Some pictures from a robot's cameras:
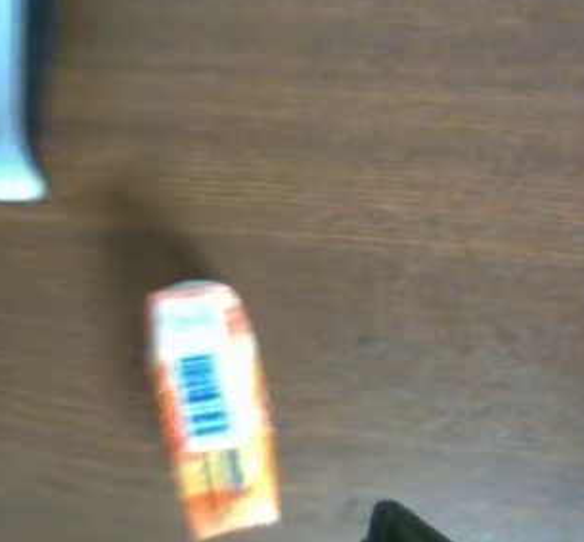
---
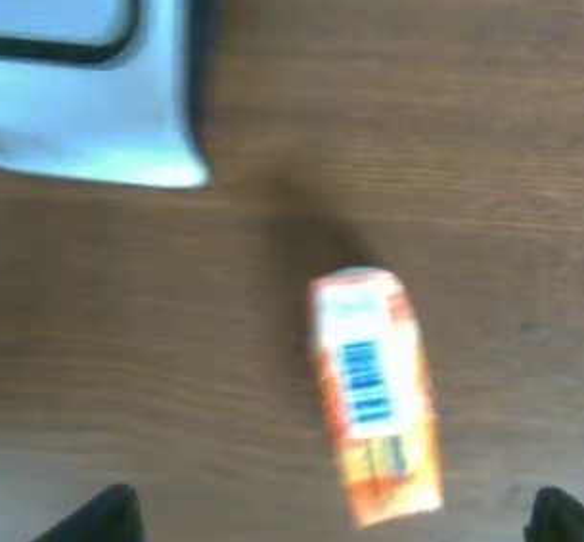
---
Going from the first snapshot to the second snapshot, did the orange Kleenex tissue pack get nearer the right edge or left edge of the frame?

right edge

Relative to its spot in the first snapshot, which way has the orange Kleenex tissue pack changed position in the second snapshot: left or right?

right

